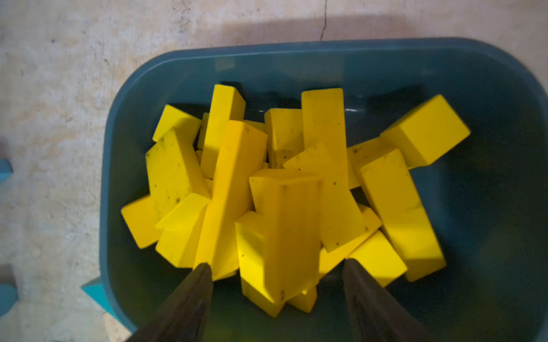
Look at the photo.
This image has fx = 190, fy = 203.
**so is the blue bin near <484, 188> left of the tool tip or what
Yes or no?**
No

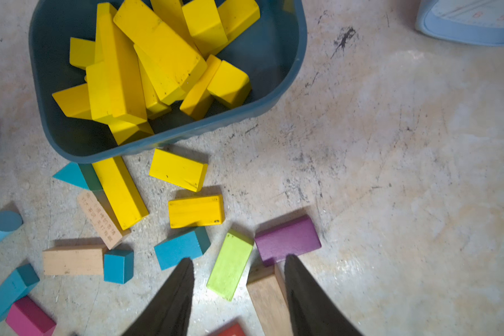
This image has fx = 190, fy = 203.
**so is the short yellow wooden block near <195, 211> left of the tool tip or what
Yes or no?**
Yes

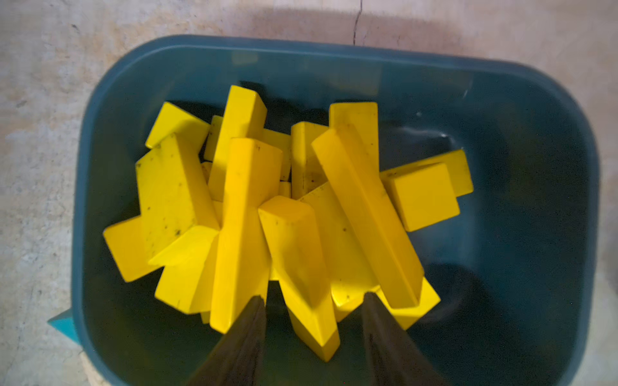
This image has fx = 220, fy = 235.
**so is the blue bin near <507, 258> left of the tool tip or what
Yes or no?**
No

